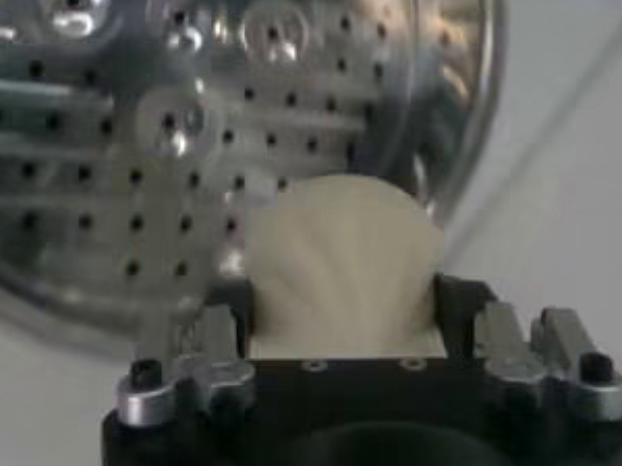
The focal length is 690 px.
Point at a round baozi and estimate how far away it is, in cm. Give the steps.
Location: (345, 264)
Edges: (249, 267), (436, 267)
Size in pixels = 436 - 249 = 187 px
Actual size ~ 6.2 cm
Distance = focal length * actual size / size in pixels = 690 * 6.2 / 187 = 22.9 cm
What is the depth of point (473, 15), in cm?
35.7
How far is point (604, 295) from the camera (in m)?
0.483
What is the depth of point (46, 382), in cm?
45.2
